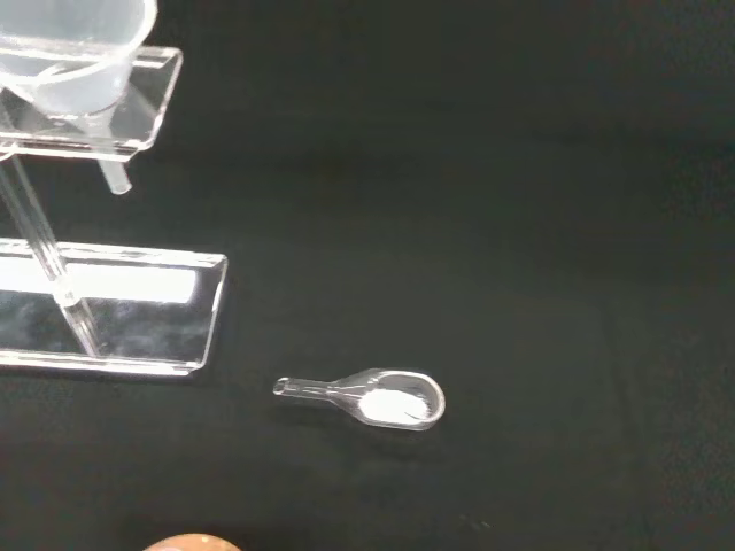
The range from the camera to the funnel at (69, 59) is 34.4 centimeters.
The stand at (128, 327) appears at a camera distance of 47.6 centimeters.
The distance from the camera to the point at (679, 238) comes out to 55.7 centimeters.
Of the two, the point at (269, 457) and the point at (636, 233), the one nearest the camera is the point at (269, 457).
